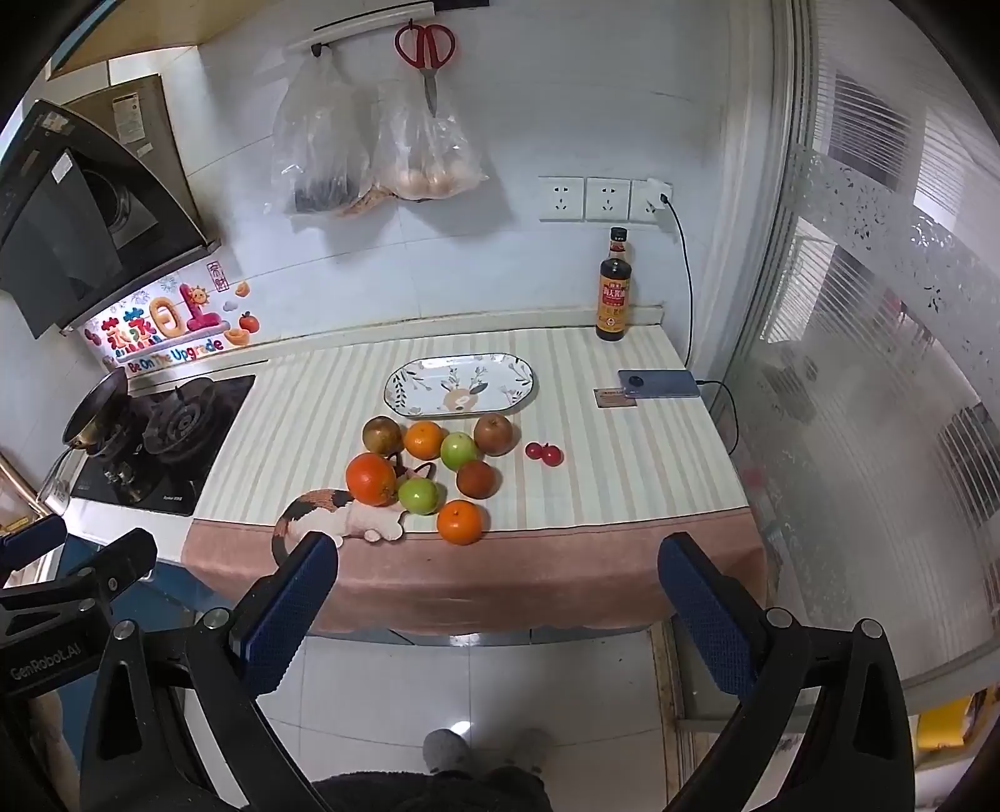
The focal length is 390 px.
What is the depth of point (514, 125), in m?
0.515
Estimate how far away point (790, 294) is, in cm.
49.0
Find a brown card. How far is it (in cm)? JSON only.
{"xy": [609, 398], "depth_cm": 68.6}
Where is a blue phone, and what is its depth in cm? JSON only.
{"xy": [637, 381], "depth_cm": 70.0}
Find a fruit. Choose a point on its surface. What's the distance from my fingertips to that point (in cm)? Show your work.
Where the fingertips would meet: at (501, 531), depth ≈ 12.9 cm
Fruit: at (460, 519), depth ≈ 50.0 cm
Ahead = object depth - fingertip depth = 50.0 - 12.9 = 37.1 cm
Right of the fingertips ≈ -5.2 cm
Down from the fingertips ≈ 8.9 cm
Straight-line distance = √(ahead² + right² + down²) = √(37.1² + (-5.2)² + 8.9²) = 38.5 cm
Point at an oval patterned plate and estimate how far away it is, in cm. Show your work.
Pixel: (487, 381)
Edges: (384, 391), (533, 379)
Span in the image = √((533 - 384)² + (391 - 379)²) = 149 px
Actual span ≈ 27.8 cm
Depth = focal length · actual span / span in the image = 390 · 27.8 / 149 = 72.8 cm
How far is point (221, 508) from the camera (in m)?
0.574
